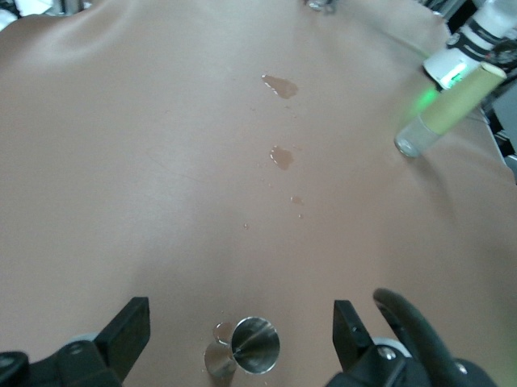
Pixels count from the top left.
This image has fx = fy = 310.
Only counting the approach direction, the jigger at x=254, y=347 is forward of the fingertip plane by 0.124 m.
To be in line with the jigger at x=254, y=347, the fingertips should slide 0.004 m to the right.
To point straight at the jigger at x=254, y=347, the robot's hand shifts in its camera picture down.
